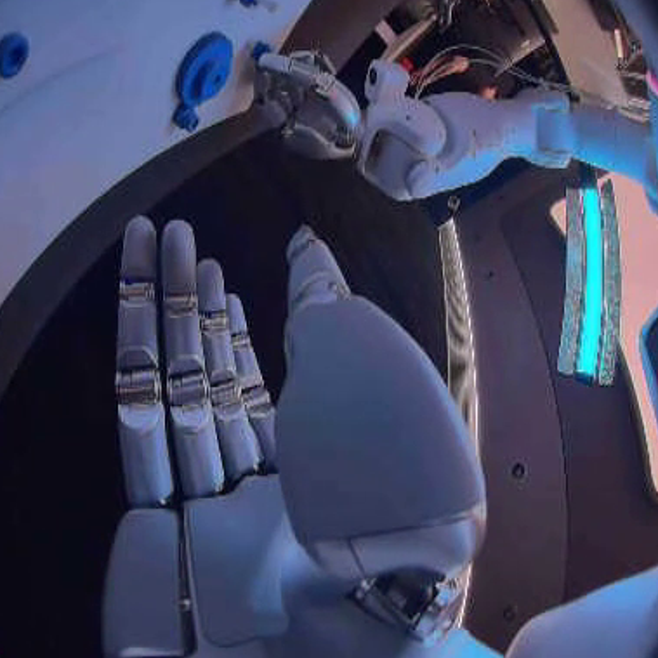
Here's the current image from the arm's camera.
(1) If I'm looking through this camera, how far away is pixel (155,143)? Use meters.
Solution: about 0.161 m
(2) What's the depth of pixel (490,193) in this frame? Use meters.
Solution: about 2.126 m
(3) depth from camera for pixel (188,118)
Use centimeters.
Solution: about 16.3 cm
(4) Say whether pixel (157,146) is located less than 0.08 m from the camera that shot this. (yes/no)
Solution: no
